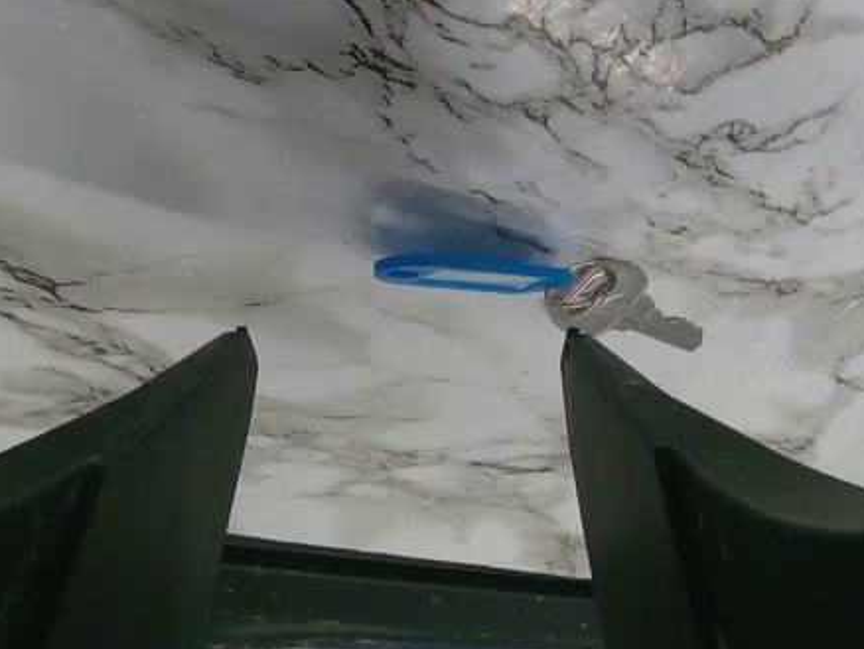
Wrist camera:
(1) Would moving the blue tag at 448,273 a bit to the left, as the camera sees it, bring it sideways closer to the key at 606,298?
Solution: no
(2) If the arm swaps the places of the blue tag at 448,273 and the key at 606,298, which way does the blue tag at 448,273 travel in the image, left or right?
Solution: right
